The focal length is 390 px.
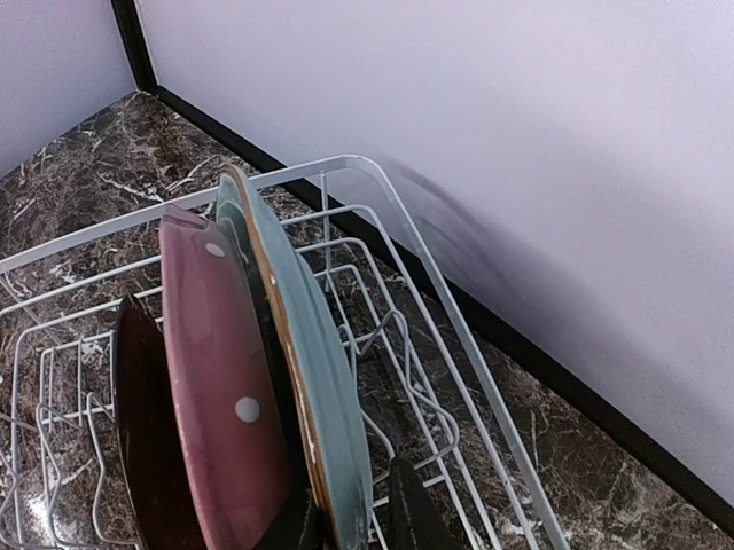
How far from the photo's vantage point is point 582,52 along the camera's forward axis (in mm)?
149

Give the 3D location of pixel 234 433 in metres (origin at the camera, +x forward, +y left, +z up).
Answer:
(0.082, 0.028, -0.036)

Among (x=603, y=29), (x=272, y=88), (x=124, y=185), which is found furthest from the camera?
(x=124, y=185)

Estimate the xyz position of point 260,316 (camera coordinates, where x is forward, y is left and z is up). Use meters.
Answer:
(0.108, 0.027, -0.011)

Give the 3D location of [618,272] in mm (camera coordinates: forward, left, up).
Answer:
(208, -164, 2)

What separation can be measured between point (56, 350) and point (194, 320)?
296 millimetres

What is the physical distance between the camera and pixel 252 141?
44.1cm

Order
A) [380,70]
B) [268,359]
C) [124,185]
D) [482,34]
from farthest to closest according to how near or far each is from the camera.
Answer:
[124,185] > [380,70] > [482,34] > [268,359]

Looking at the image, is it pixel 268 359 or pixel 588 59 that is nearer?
pixel 268 359

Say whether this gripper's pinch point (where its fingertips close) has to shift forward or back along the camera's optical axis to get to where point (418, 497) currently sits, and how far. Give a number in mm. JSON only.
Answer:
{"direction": "back", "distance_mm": 22}

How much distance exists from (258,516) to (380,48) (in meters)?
0.27

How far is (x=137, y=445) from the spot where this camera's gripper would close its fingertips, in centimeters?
8.1

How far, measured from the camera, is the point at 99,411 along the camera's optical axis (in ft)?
0.82

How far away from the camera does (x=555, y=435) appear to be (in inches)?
9.90

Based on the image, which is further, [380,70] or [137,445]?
[380,70]

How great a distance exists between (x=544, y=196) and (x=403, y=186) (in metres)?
0.12

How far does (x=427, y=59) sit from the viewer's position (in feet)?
0.71

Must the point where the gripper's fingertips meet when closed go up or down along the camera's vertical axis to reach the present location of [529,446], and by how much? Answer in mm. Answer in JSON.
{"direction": "down", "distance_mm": 72}

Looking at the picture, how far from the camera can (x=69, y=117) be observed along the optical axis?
0.48 meters

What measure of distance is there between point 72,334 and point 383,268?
286 mm

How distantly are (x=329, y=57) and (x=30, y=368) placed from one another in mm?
373

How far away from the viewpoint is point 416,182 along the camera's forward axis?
29.6 centimetres

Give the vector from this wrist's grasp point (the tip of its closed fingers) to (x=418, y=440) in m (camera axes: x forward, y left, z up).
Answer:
(0.159, -0.042, -0.061)

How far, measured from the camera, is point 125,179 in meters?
0.40

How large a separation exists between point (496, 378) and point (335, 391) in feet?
0.75

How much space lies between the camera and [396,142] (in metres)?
0.28

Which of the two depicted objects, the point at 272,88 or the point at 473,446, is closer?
the point at 473,446
